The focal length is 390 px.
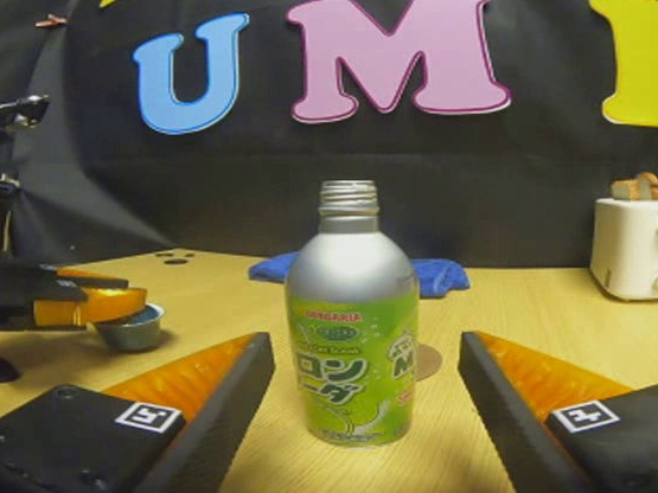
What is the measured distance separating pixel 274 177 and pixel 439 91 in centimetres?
36.4

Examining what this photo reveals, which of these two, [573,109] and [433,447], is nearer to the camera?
[433,447]

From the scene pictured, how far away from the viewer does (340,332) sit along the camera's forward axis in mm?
191

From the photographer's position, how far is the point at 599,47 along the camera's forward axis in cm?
44.4

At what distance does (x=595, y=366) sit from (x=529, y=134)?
0.458m

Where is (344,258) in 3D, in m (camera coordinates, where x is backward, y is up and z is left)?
(-0.190, -0.007, -0.008)

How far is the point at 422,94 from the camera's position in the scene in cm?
59.1

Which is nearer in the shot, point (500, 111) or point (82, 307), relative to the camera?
point (82, 307)

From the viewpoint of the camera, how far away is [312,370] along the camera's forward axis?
20.8 cm

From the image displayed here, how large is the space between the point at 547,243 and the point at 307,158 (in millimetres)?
484

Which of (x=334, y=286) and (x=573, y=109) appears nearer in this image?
(x=334, y=286)

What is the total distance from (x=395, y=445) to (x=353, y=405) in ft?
0.176

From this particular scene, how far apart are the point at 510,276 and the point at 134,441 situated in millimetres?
634

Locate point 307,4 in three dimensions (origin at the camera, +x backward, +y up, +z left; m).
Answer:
(-0.600, 0.533, 0.056)

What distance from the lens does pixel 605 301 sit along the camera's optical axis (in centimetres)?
42.2

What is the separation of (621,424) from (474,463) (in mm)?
160

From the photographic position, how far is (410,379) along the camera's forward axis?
21.6 centimetres

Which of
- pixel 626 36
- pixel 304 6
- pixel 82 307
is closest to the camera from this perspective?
pixel 82 307

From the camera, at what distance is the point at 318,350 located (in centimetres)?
19.9

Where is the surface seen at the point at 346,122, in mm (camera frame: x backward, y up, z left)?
(-655, 255, -30)

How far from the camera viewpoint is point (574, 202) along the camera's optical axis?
560 mm

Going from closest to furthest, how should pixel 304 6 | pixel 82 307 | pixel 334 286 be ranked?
1. pixel 334 286
2. pixel 82 307
3. pixel 304 6

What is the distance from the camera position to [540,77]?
0.508 meters
